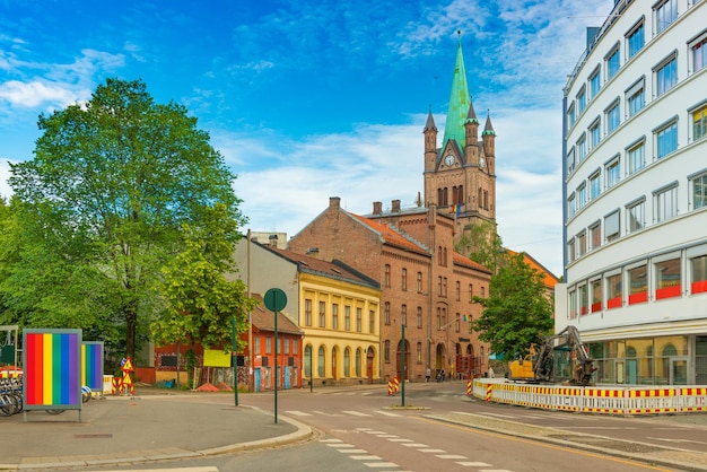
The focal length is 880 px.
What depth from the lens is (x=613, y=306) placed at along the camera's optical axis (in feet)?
136

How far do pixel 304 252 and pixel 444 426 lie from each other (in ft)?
179

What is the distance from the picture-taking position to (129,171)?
47000 mm

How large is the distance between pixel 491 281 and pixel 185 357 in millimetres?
24940

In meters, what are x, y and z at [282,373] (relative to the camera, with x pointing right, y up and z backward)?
(-4.58, -8.90, -56.78)

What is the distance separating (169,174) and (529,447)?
118ft

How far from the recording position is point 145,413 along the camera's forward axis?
2400 centimetres

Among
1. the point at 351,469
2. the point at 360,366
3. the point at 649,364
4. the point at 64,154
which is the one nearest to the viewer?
the point at 351,469

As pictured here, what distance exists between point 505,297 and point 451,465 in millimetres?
50596

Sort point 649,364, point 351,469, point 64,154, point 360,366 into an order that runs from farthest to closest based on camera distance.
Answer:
point 360,366
point 64,154
point 649,364
point 351,469

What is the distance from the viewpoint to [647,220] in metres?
37.5

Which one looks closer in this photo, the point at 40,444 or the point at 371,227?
the point at 40,444

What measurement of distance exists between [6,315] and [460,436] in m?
40.0

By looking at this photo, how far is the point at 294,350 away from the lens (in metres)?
59.7

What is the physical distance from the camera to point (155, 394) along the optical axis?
43.3m

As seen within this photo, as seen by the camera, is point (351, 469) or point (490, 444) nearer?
point (351, 469)

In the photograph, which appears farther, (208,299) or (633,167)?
(208,299)

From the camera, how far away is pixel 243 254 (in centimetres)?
6638

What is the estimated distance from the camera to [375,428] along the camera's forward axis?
21.8 metres

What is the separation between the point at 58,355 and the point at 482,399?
27.7 m

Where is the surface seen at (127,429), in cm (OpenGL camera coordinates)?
(-477, -408, -1842)

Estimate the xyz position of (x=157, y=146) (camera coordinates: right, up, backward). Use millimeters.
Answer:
(-10964, 5024, -48969)

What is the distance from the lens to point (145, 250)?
4847 cm
